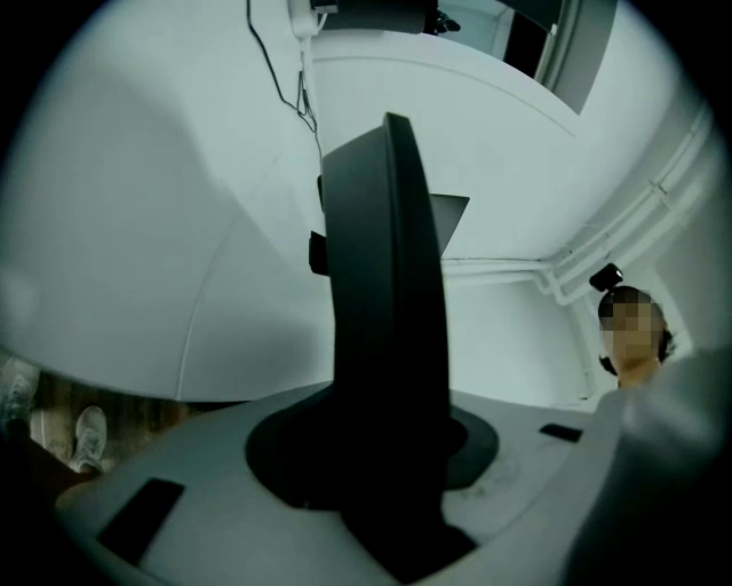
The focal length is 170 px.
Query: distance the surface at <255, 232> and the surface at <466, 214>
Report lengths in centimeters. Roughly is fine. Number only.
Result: 99
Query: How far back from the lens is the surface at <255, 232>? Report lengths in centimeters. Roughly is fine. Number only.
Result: 13
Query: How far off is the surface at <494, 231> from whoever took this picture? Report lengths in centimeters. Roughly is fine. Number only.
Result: 92
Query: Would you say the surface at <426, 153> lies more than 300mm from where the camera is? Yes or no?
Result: Yes.
